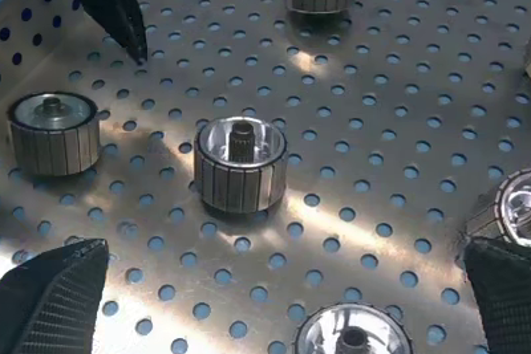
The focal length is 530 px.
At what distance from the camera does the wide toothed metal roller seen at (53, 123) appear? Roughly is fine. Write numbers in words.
Two hundred twenty-seven millimetres.
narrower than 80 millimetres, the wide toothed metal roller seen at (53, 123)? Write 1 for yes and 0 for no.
1
